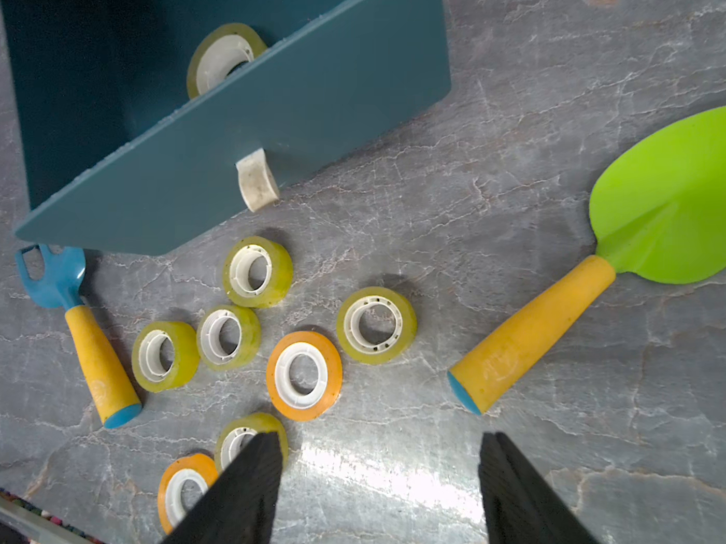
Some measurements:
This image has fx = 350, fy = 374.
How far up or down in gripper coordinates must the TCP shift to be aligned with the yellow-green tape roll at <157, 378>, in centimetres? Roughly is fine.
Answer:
Down 10 cm.
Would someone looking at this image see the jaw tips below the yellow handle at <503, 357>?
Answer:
Yes.
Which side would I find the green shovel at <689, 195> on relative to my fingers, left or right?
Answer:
Right.
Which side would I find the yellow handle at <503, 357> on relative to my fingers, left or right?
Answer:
Right.
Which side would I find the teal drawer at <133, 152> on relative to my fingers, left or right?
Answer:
Left.
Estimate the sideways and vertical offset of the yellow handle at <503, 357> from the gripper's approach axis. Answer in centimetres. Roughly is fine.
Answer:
Right 6 cm and down 3 cm.
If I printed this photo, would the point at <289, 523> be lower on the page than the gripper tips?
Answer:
Yes.
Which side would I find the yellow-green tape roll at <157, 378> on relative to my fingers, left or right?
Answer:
Left.
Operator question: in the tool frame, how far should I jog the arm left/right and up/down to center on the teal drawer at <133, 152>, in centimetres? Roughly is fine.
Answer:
Left 9 cm and up 6 cm.
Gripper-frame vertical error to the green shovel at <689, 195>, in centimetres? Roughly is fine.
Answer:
Up 3 cm.
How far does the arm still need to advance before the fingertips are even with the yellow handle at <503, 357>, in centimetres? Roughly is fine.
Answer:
7 cm.
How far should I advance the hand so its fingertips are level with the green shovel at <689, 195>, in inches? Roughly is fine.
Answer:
5 in.
